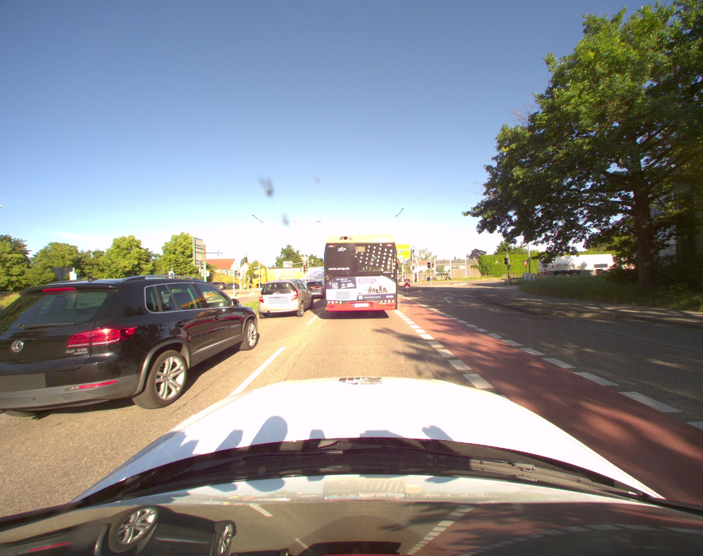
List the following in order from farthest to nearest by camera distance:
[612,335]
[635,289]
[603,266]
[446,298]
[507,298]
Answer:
1. [603,266]
2. [446,298]
3. [507,298]
4. [635,289]
5. [612,335]

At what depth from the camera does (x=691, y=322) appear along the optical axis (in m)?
6.78

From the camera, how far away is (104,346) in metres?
2.85

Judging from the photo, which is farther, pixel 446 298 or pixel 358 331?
pixel 446 298

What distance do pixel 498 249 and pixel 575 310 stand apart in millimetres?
67633

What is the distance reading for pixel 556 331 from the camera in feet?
23.3

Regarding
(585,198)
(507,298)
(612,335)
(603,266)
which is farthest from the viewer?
(603,266)

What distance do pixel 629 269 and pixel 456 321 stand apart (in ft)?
40.1

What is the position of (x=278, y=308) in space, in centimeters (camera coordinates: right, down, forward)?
(-287, 120, 1053)

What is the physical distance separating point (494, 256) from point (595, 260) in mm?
26064

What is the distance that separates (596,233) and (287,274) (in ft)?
147

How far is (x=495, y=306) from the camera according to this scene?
12.8m

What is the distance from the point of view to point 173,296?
3902mm

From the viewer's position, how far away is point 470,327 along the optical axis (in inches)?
307

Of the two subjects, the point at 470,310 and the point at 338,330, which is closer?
the point at 338,330

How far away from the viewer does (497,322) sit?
27.7 feet

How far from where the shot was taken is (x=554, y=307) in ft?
34.1

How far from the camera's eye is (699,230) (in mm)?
15150

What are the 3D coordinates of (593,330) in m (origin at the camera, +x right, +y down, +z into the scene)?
(6.65, 1.43, 7.11)

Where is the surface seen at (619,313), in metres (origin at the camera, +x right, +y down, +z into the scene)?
(8.85, 1.17, 8.54)

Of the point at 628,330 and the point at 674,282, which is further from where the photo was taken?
the point at 674,282

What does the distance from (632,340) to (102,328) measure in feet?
31.6

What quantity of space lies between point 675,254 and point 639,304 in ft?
14.6
